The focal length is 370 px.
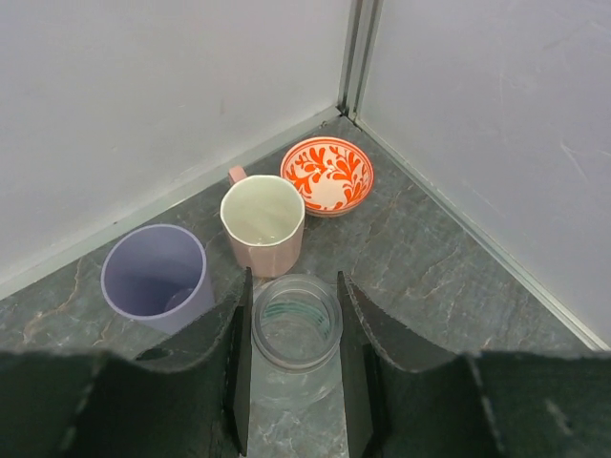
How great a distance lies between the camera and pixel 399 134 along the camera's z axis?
574 mm

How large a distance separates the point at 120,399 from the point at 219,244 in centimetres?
43.8

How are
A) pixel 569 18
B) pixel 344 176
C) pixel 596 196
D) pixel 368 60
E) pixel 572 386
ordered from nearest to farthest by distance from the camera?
pixel 572 386 → pixel 569 18 → pixel 596 196 → pixel 344 176 → pixel 368 60

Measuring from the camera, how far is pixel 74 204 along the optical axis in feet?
1.435

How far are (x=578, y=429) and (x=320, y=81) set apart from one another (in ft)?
1.896

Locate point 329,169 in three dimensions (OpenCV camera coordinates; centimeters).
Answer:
(3.5, -8.2, 50.7)

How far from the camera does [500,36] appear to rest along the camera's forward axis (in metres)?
0.375

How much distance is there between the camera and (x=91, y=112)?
371mm

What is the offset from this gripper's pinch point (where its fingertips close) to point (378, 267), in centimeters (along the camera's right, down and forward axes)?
(9.4, 2.6, 31.3)

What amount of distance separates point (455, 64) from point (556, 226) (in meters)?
0.225

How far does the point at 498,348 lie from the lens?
1.368 ft

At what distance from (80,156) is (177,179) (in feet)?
0.437

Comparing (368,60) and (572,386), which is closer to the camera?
(572,386)

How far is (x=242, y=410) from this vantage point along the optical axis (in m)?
0.103

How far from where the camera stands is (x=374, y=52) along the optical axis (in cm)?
52.6

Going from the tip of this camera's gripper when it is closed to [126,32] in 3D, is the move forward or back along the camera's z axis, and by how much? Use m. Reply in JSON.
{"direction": "forward", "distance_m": 0.191}

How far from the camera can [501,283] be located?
45.6 cm

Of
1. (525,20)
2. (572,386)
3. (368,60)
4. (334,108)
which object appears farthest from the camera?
(334,108)

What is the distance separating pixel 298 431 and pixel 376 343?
0.341m

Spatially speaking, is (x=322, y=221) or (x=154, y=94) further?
(x=322, y=221)

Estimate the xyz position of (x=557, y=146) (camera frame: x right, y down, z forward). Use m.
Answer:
(0.266, -0.087, 0.387)

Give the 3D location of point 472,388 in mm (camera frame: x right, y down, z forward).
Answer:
(18, 17, 39)

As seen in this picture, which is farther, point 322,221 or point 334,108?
point 334,108

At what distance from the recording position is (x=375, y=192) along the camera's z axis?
1.700 ft

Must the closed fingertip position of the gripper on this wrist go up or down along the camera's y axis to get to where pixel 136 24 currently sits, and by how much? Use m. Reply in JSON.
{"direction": "up", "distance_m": 0.210}

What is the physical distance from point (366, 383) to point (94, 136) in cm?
41.2

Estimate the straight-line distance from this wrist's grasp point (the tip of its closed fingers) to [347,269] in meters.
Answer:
0.317
